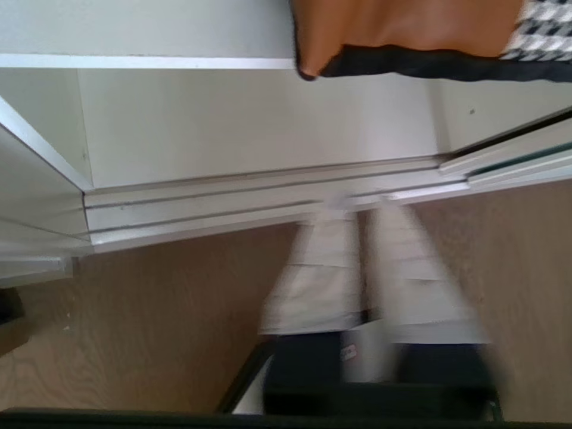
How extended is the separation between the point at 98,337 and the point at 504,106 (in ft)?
2.653

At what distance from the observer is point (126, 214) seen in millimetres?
659

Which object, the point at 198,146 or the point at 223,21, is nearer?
the point at 223,21

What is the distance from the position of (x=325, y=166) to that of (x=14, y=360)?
617mm

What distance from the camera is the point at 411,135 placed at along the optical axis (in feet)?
2.898

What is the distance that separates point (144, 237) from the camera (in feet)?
2.212

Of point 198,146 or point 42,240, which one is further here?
point 198,146

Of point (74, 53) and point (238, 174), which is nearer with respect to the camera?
point (74, 53)

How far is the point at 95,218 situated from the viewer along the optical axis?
0.640 m

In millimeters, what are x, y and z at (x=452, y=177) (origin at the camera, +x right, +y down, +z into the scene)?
(375, -84, 854)

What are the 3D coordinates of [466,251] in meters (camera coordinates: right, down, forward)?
(0.467, 0.095, 0.973)

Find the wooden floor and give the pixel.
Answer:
(568, 268)

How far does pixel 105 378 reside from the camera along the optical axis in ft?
2.243

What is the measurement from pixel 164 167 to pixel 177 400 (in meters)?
0.414

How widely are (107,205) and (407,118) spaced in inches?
25.37

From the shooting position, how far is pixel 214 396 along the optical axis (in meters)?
0.733

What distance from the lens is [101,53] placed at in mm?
257

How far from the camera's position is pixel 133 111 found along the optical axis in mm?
678
